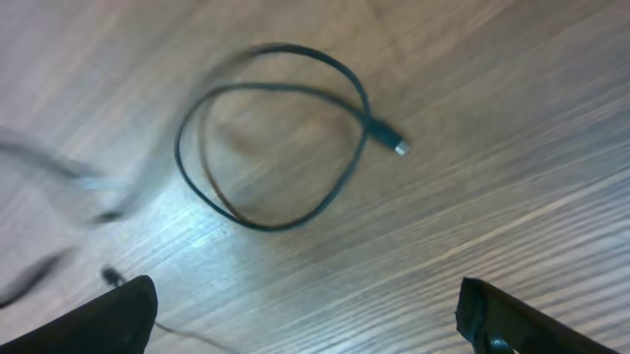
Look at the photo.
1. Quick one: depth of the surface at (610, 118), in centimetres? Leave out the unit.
18.6
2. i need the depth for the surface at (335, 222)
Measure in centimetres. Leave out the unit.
24.6
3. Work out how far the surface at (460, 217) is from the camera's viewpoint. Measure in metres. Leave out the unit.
0.217
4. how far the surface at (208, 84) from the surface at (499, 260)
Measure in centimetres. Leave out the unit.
26.1
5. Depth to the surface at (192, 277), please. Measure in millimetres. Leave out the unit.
295
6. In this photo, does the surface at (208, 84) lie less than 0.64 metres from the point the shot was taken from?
yes
